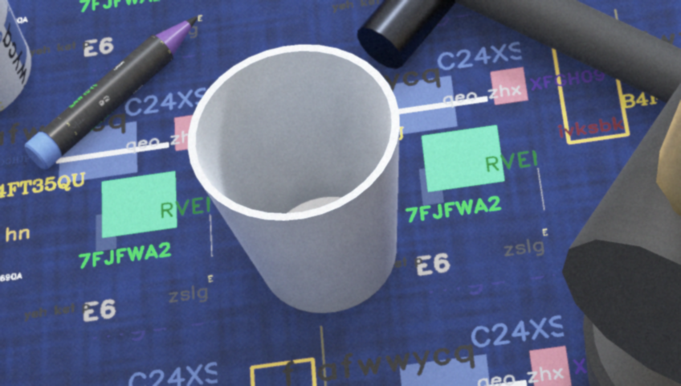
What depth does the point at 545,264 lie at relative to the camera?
0.902 meters

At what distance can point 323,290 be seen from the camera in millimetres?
883

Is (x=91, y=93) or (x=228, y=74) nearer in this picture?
(x=228, y=74)

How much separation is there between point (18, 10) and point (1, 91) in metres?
0.066

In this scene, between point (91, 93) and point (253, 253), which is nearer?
point (253, 253)

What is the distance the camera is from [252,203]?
0.907m

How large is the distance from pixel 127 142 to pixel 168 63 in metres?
0.046

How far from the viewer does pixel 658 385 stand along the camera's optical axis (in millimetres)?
822

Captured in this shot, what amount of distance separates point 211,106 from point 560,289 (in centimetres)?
17.2

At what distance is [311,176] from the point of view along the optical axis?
923 mm

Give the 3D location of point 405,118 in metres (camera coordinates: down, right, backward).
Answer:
(-0.034, 0.030, -0.956)

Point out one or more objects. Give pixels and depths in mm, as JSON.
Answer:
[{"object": "cup", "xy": [301, 162], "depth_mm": 915}]

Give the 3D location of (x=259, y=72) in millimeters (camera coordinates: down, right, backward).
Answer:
(-51, -34, -871)

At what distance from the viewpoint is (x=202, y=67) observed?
991 mm

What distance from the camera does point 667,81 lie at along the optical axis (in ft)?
3.018

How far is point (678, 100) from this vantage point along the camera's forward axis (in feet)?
2.549

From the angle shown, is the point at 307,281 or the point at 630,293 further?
the point at 307,281

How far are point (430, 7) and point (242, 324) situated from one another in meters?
0.177
